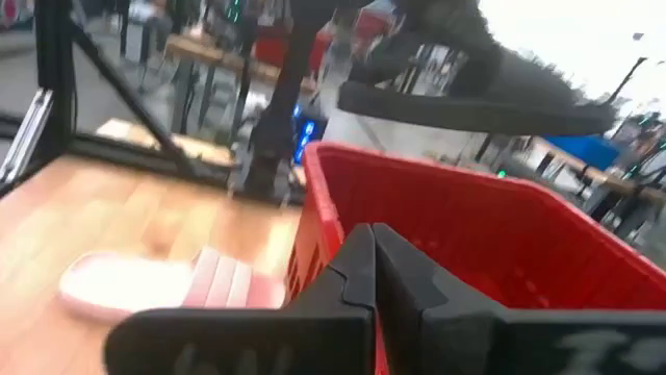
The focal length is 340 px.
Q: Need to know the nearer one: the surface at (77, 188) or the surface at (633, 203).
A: surface at (77, 188)
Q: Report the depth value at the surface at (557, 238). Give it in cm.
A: 54.6
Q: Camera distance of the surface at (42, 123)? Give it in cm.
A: 55.5
